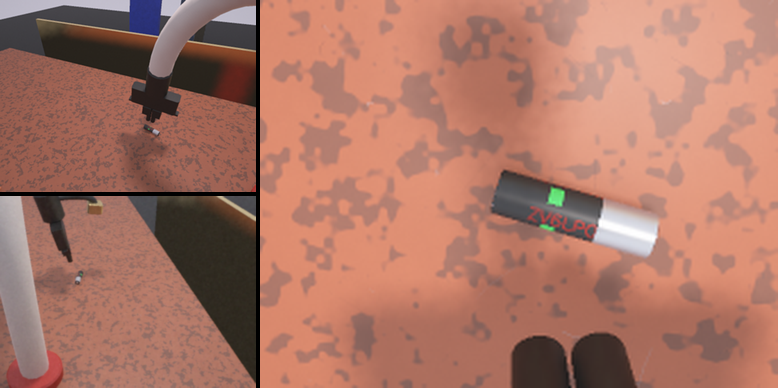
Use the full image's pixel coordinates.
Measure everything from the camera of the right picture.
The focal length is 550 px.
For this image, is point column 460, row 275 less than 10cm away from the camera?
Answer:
no
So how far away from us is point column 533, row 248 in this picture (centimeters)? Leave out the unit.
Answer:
18.4
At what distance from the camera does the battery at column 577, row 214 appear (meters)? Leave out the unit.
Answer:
0.165
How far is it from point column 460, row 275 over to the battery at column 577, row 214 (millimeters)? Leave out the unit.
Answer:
48
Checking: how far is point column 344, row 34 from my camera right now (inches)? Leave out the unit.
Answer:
6.8
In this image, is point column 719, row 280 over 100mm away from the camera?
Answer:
yes
